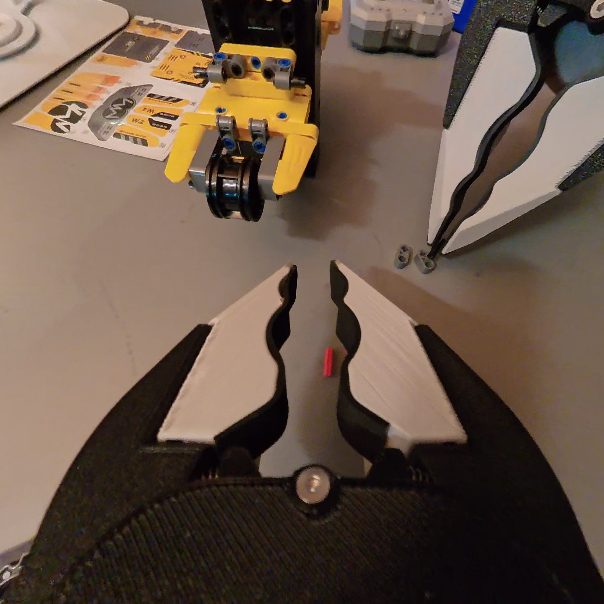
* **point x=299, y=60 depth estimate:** 15.8 cm
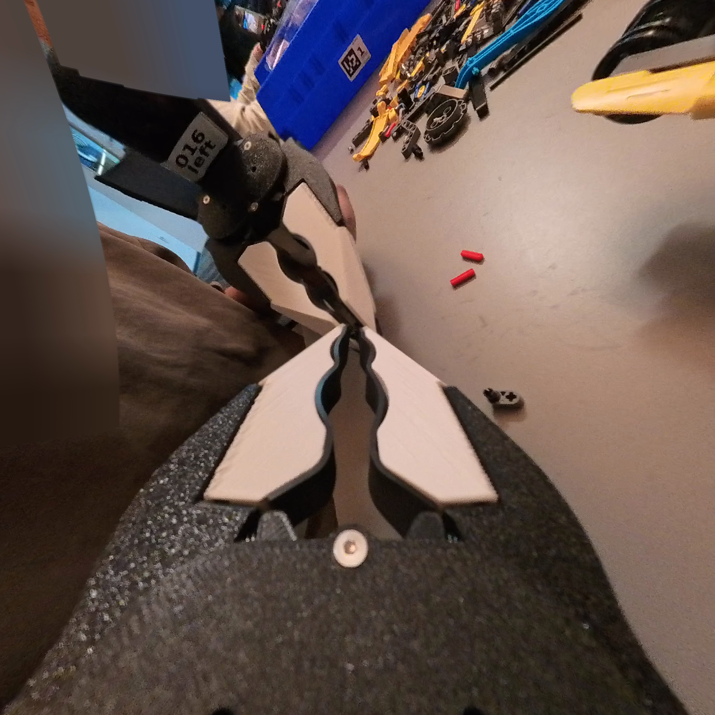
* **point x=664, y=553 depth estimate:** 10.2 cm
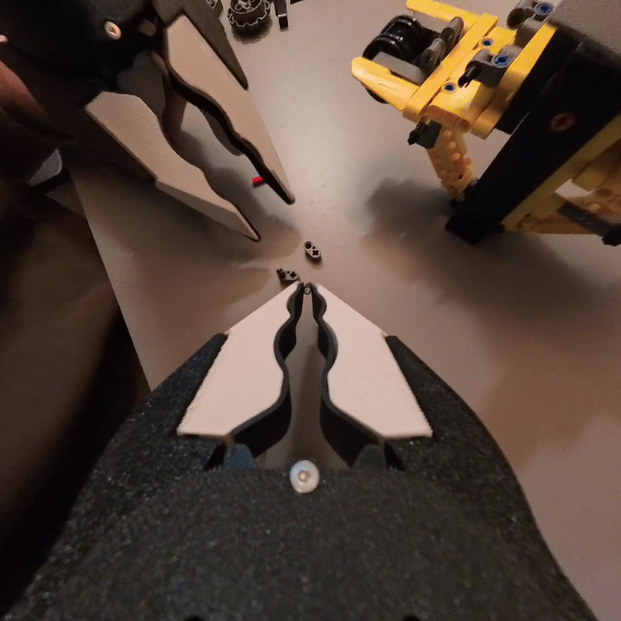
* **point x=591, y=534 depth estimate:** 14.3 cm
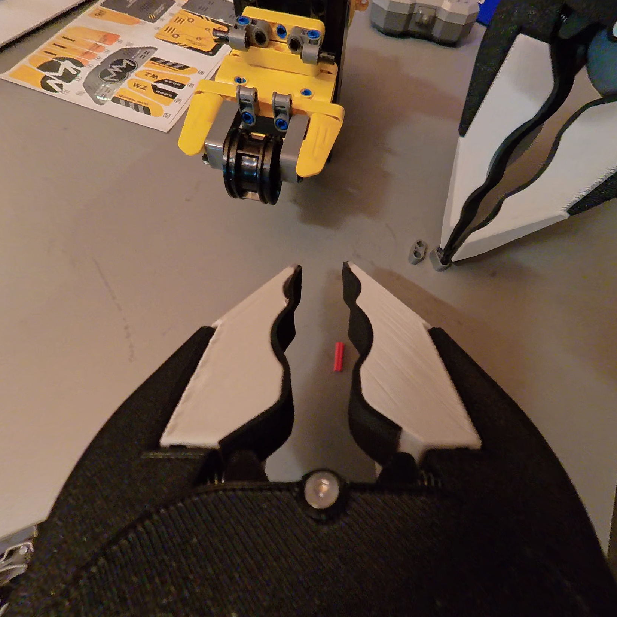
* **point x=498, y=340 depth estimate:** 18.1 cm
